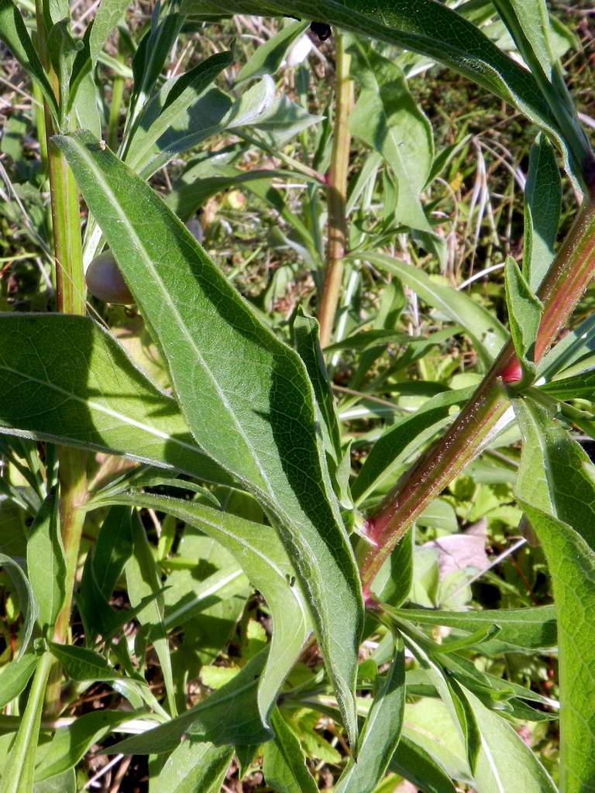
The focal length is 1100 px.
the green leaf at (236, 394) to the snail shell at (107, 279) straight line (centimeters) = 6.9
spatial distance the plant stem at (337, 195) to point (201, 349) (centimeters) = 20.5
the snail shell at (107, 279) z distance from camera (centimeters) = 27.0
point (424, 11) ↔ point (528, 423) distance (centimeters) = 9.1
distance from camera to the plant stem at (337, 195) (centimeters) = 40.6
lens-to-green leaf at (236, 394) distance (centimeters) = 21.8
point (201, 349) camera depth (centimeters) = 21.5
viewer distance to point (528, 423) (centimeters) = 24.0
